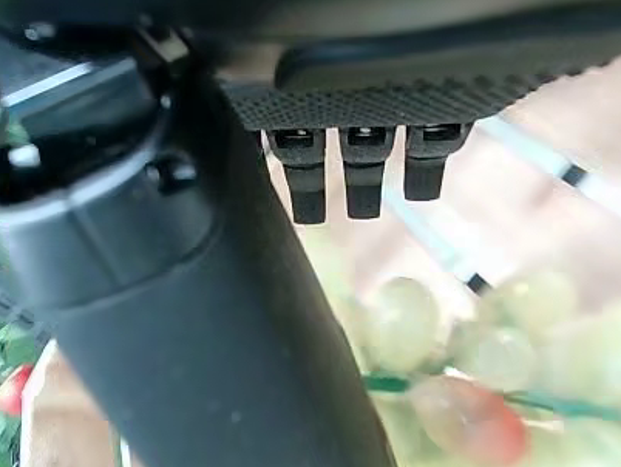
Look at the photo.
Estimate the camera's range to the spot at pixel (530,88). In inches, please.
approx. 3 inches
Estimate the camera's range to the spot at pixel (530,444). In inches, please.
approx. 4 inches
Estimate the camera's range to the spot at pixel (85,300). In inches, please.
approx. 2 inches
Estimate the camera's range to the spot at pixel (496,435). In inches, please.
approx. 4 inches
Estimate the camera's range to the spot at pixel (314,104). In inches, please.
approx. 3 inches
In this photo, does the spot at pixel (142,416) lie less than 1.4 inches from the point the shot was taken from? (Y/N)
N
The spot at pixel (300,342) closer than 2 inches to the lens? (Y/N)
N
